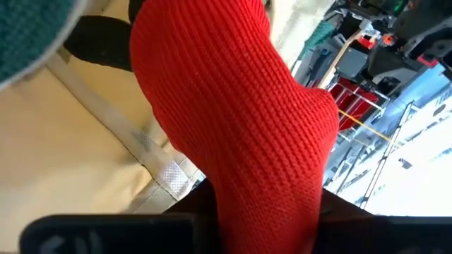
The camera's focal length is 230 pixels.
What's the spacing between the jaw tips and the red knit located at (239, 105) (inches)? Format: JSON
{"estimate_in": 2.1}
